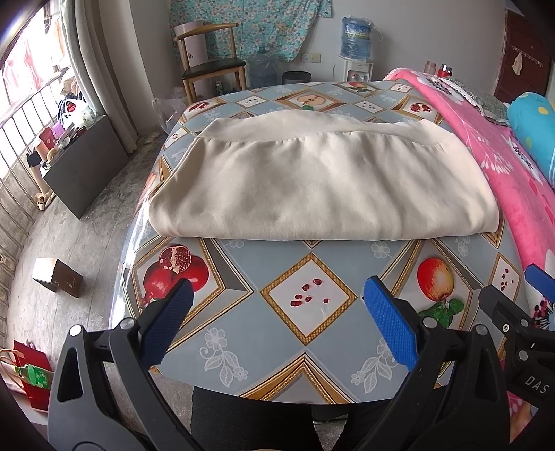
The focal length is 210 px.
Say the depth of the folded cream garment at (323, 187). Measure in cm.
Its depth is about 26.7 centimeters.
If I drew a straight line from the surface at (315, 362) to the folded cream garment at (323, 187), how long would it be (cm)?
I get 20.3 centimeters.
How far are the surface at (156, 124) and the surface at (262, 192) from each other (cm)?
They're about 159.9 centimeters apart.
Find the depth of the surface at (274, 183). Measure in cm.
28.1 centimeters.
Depth estimate for the surface at (219, 361), please. Measure in cm.
I'd say 16.9 centimeters.
What's the z-distance of the surface at (262, 192) from the camera (cm)?
Roughly 27.2 centimeters from the viewpoint.
How far from the camera would you say the surface at (453, 182) is (cm)?
I'd say 26.9 centimeters.
What's the z-distance of the surface at (156, 124) from the camera (cm)?
About 134.6 centimeters from the camera.
